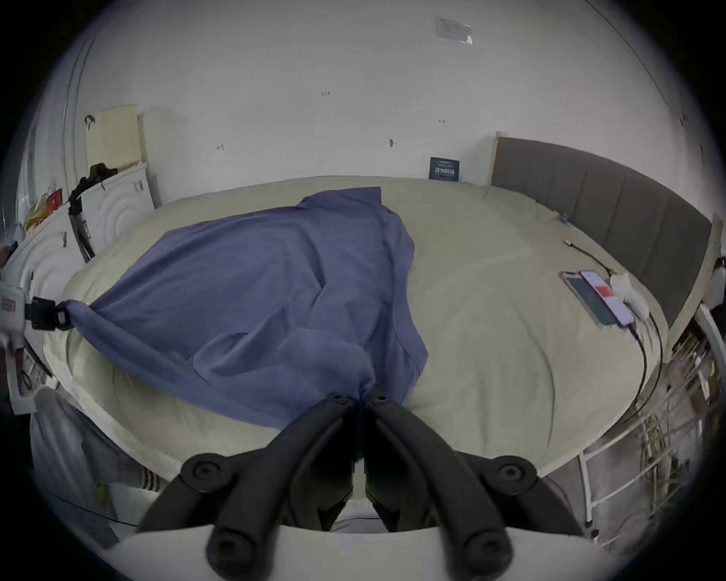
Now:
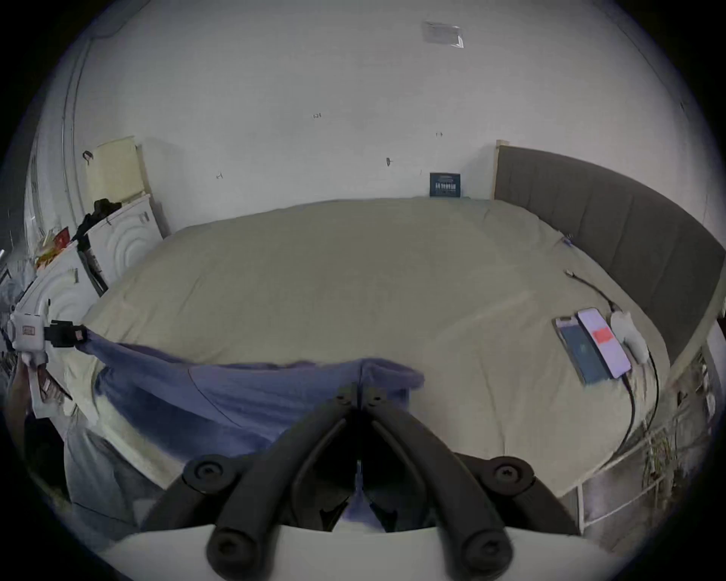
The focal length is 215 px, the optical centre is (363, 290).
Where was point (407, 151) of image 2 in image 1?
[409, 135]
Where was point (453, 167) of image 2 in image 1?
[453, 153]
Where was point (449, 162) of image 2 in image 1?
[449, 149]
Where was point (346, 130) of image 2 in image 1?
[351, 109]
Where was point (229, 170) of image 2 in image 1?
[230, 141]
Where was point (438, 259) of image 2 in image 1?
[446, 218]
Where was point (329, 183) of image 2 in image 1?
[329, 160]
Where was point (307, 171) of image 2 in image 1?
[309, 147]
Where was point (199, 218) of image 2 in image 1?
[193, 190]
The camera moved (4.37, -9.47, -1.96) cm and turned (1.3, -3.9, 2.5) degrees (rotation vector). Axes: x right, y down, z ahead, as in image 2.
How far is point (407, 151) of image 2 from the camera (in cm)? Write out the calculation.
Match in image 1: (409, 135)
Lens distortion: too large to triangulate
Depth ≈ 94.7 cm
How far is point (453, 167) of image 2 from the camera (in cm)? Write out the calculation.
Match in image 1: (453, 153)
Lens distortion: too large to triangulate
Depth ≈ 97.7 cm
